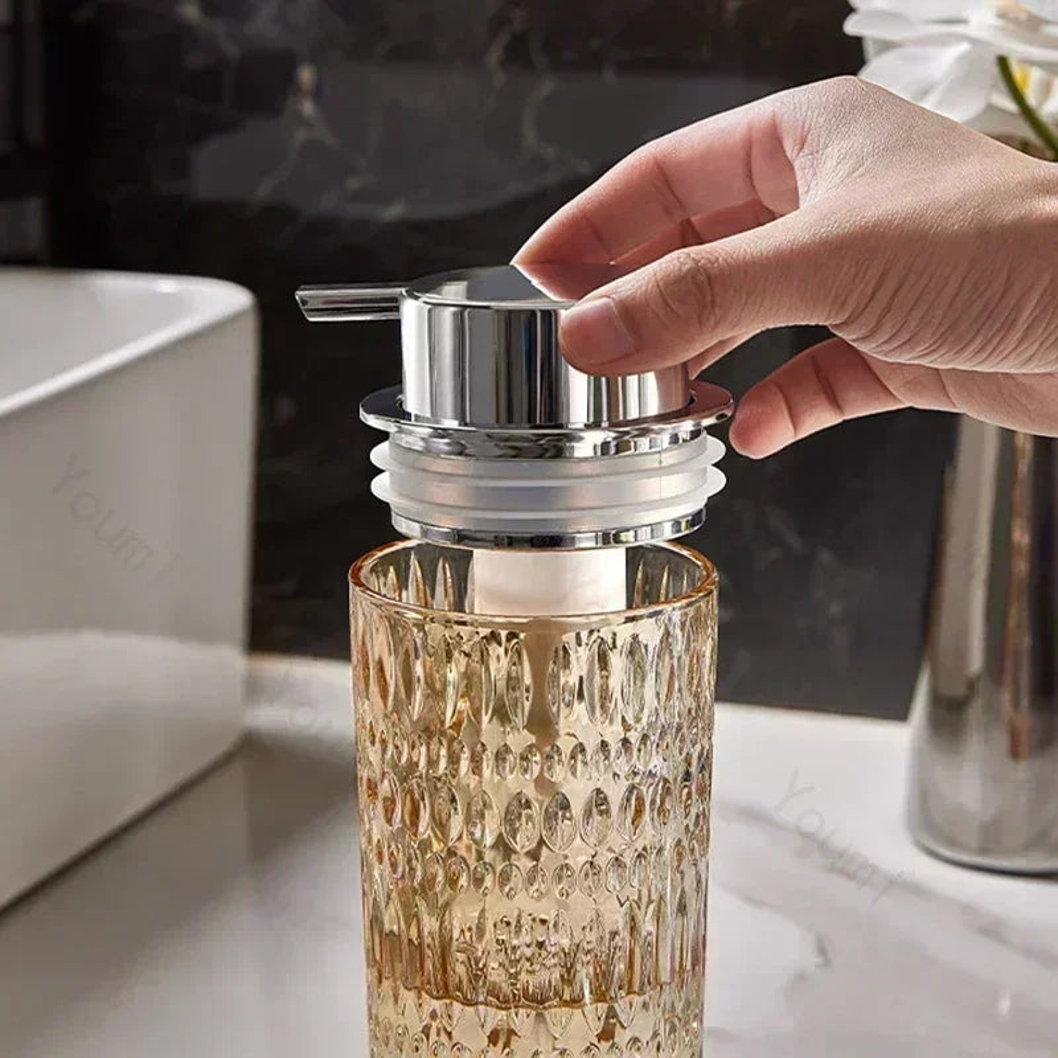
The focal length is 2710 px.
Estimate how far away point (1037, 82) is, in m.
0.74
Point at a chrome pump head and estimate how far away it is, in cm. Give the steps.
Pixel: (528, 419)
Edges: (298, 300), (702, 503)
Size in the image = √((702 - 298)² + (503 - 300)²) = 452 px
Actual size ≈ 9.1 cm
Distance from the camera = focal length · actual size / size in the image = 2710 · 9.1 / 452 = 54.6 cm
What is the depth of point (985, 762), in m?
0.78
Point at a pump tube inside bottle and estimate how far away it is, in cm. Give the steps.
Pixel: (549, 582)
Edges: (474, 583), (624, 581)
Size in the image = √((624 - 474)² + (583 - 581)²) = 150 px
Actual size ≈ 3.2 cm
Distance from the camera = focal length · actual size / size in the image = 2710 · 3.2 / 150 = 57.8 cm
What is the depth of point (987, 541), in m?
0.77
